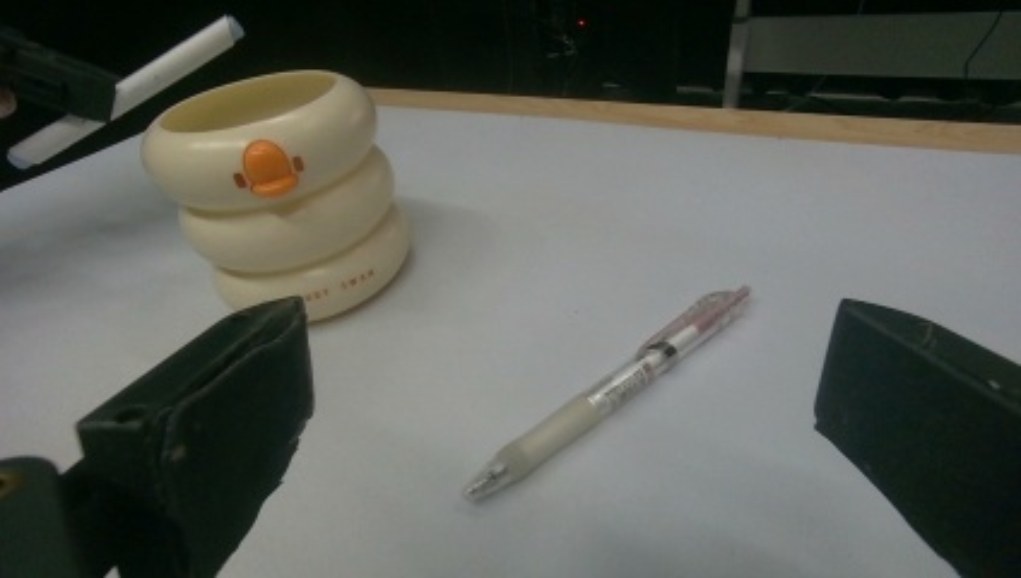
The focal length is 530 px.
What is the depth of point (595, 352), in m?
0.223
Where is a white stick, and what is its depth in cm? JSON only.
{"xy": [201, 49], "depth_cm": 28.8}
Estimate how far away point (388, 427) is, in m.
0.205
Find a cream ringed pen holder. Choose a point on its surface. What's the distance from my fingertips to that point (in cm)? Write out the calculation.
Where the fingertips would meet: pixel (551, 319), depth ≈ 11.2 cm
Cream ringed pen holder: pixel (268, 162), depth ≈ 20.2 cm
Ahead = object depth − fingertip depth = 20.2 − 11.2 = 9.0 cm
Right of the fingertips ≈ -10.2 cm
Down from the fingertips ≈ -5.5 cm
Straight-line distance = √(ahead² + right² + down²) = √(9.0² + (-10.2)² + (-5.5)²) = 14.7 cm
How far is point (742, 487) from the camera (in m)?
0.168
